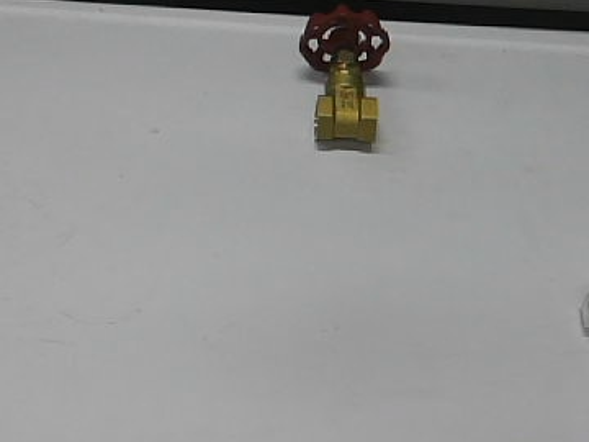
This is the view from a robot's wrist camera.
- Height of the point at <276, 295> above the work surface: 0.00 m
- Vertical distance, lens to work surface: 0.31 m
